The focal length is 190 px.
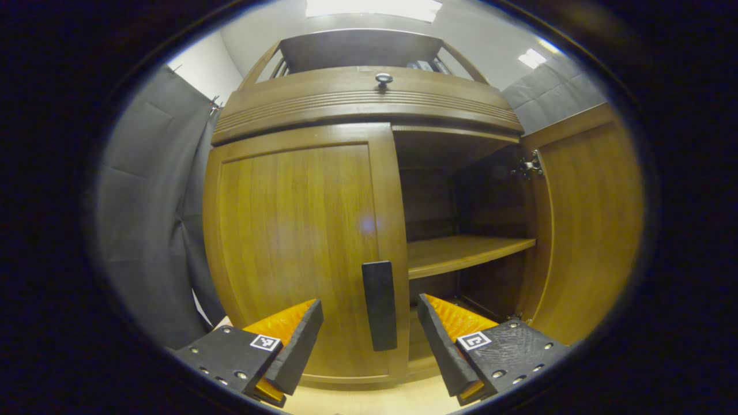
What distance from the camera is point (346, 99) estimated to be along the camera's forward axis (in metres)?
0.233

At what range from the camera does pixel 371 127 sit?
233mm

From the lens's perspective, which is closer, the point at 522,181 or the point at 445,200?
the point at 522,181

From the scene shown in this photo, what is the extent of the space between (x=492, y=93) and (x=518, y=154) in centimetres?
17.6

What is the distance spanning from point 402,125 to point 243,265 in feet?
1.082

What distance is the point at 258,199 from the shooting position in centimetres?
21.5

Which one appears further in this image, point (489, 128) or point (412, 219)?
point (412, 219)

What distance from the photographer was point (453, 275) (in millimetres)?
624

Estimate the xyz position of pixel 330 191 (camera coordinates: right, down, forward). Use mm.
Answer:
(-48, -28, 227)

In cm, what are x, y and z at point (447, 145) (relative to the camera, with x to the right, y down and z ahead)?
(16.0, -14.9, 32.6)

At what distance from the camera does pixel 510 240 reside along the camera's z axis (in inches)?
12.44

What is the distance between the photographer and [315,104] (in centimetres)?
22.8

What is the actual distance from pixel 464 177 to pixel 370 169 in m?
0.436

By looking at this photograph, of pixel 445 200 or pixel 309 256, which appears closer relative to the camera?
pixel 309 256

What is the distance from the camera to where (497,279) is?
15.44 inches

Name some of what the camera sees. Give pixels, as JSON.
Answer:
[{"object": "plain white wall", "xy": [202, 69]}, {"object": "smaller ceiling panel", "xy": [531, 57]}]

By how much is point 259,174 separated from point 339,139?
122 millimetres

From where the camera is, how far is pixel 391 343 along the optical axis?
0.200 metres
